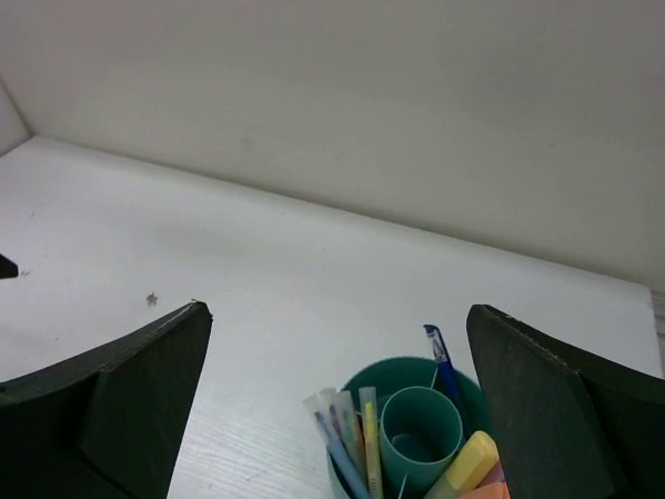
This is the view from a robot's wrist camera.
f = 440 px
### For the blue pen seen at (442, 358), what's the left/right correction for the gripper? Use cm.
right 9.3

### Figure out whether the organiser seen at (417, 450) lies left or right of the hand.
right

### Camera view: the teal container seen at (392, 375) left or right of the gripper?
right

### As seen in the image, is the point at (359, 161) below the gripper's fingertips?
no

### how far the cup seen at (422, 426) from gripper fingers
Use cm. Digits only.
28.9

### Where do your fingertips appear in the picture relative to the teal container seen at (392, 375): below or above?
above

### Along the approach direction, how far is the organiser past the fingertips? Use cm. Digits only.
4.6

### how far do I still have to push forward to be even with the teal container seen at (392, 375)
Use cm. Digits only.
10.1

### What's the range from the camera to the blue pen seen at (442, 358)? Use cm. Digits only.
38.6

